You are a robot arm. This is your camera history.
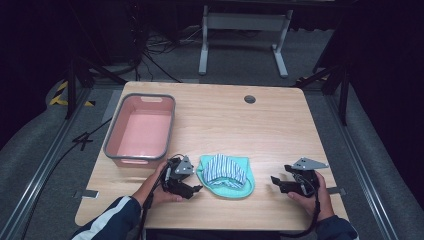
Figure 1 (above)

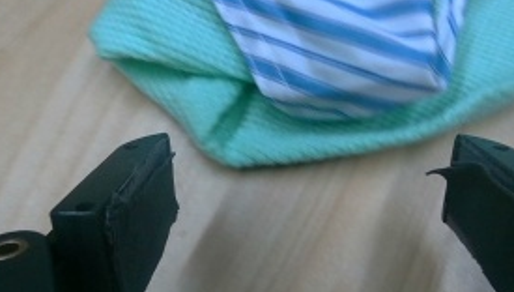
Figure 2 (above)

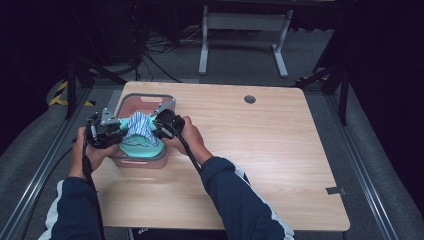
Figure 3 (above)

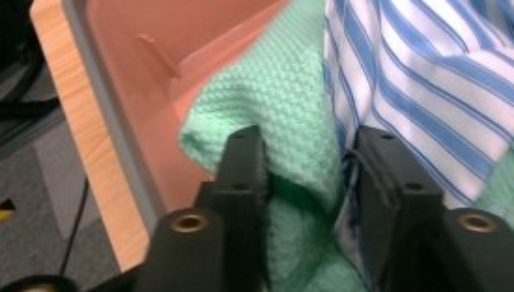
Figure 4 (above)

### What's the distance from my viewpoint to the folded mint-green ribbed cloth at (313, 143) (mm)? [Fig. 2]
117 mm

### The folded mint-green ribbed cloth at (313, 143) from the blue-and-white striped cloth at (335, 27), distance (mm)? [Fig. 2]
32 mm

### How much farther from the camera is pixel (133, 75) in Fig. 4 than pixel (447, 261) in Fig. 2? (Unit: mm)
106 mm

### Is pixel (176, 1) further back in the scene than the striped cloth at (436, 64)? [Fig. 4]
yes

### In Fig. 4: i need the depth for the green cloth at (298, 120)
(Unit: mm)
103 mm

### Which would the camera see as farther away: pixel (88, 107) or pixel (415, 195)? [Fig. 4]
pixel (88, 107)

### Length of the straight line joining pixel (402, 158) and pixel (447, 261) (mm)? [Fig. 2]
32 mm

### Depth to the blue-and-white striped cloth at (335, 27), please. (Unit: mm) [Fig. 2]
111 mm

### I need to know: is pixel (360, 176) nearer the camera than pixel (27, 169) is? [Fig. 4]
yes

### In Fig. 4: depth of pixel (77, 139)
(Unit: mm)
279 mm

